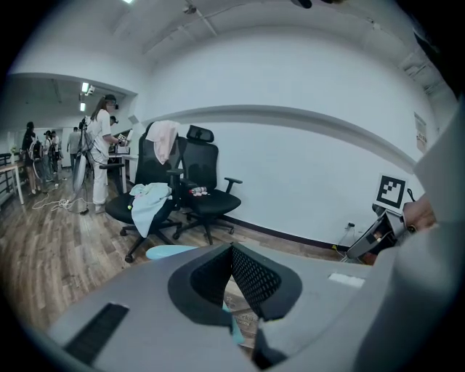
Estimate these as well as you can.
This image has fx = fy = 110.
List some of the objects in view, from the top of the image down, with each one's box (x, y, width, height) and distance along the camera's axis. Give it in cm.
- pink cloth: [146, 121, 34, 43]; 88.0 cm
- black office chair: [100, 124, 87, 139]; 90.9 cm
- black office chair: [173, 126, 70, 119]; 121.4 cm
- light blue cloth: [129, 183, 42, 55]; 68.5 cm

